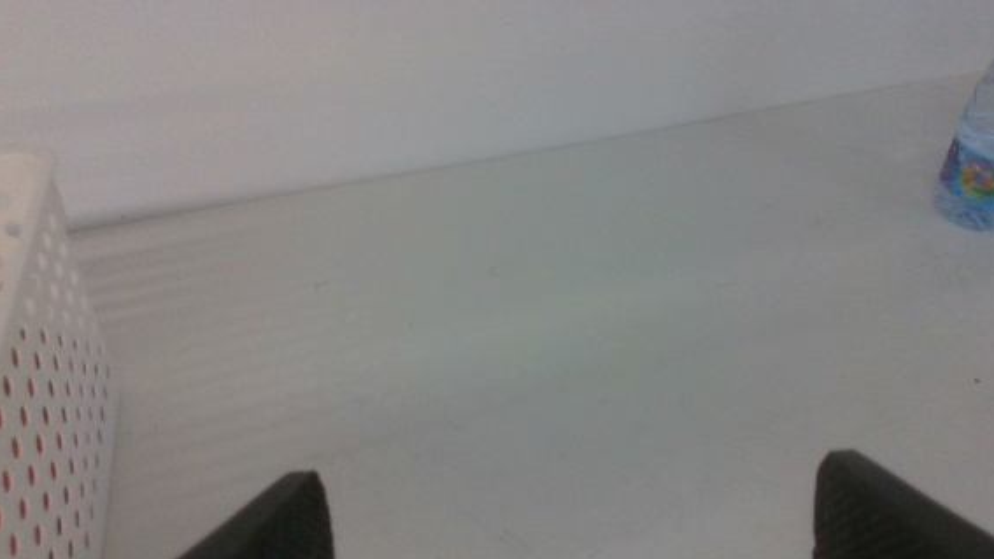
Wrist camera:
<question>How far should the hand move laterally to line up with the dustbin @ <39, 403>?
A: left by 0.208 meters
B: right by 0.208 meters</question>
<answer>A</answer>
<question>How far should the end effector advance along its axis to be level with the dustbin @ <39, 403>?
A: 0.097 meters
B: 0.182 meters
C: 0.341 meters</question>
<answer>B</answer>
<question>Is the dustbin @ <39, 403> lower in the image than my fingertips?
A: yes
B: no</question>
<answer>B</answer>
